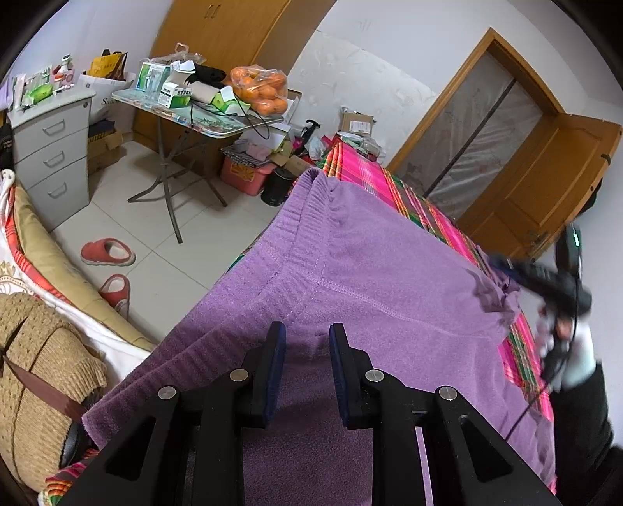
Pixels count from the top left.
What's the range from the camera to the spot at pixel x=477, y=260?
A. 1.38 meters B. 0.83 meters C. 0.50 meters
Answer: C.
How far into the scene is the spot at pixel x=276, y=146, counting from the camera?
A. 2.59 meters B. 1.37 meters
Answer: B.
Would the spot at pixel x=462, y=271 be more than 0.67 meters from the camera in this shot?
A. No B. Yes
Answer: A.
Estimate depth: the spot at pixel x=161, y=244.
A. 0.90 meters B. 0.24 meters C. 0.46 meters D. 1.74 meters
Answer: A.
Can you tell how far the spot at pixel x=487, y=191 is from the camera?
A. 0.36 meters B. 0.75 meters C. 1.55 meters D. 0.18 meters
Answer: C.
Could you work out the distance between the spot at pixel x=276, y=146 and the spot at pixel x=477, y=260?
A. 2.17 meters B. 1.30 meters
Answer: B.
